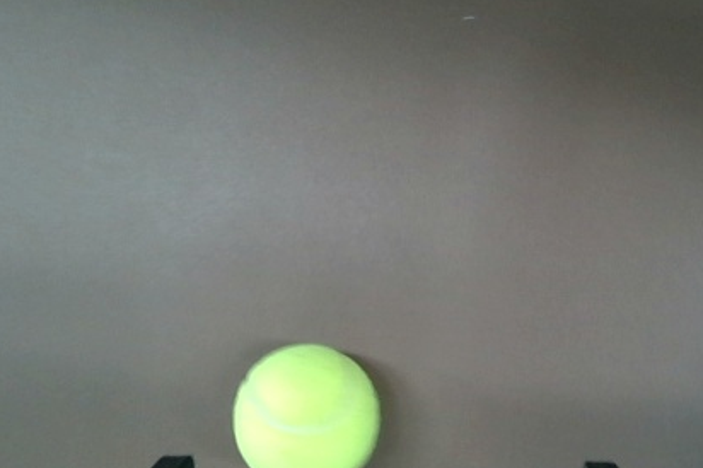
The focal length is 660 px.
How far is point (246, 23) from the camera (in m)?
0.378
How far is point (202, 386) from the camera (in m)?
0.359
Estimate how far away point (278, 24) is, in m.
0.377
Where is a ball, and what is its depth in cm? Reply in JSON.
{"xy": [306, 412], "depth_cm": 31.3}
